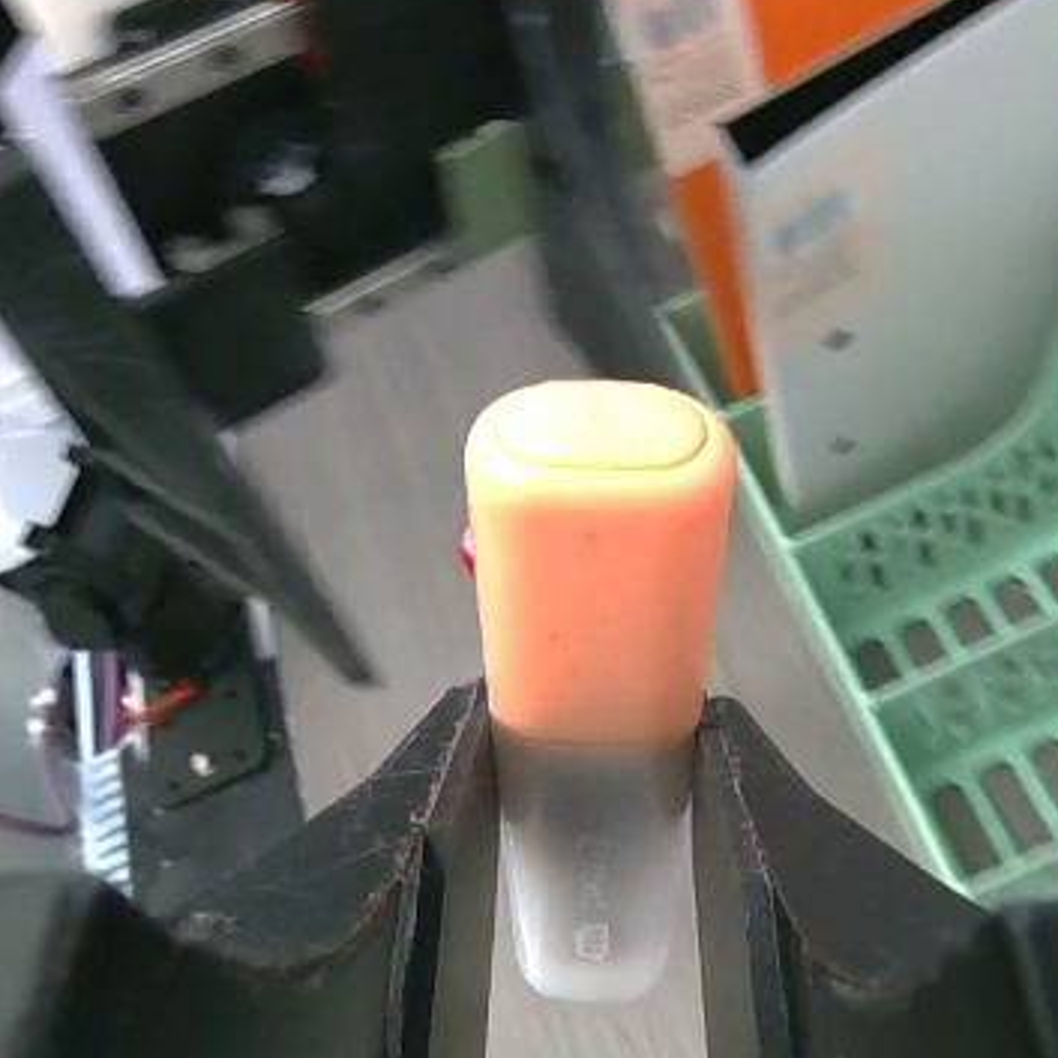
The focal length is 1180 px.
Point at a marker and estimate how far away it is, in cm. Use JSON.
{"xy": [597, 478], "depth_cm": 10.9}
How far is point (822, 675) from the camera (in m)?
0.56
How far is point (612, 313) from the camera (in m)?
0.27
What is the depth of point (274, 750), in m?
0.63
